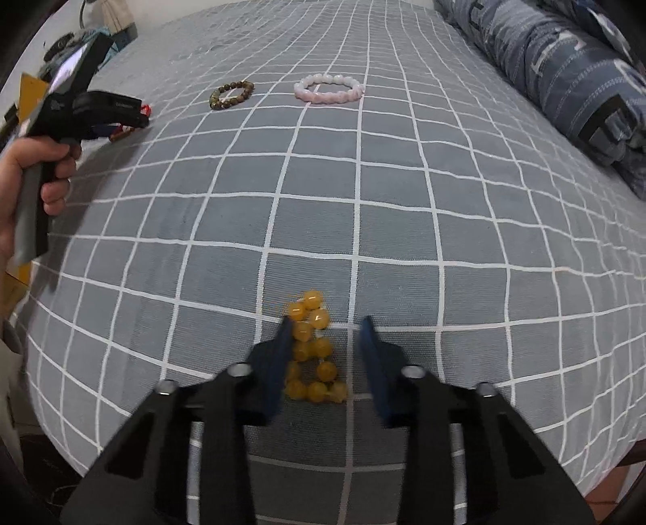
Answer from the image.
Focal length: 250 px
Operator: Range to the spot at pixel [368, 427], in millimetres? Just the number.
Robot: 96
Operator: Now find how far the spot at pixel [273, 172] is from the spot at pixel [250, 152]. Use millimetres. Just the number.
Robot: 32
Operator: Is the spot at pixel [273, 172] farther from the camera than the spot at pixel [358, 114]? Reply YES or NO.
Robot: NO
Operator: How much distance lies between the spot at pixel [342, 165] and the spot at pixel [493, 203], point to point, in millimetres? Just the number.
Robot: 115
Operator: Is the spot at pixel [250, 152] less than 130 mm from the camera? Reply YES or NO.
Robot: NO
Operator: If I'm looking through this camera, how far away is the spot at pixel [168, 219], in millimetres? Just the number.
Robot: 142
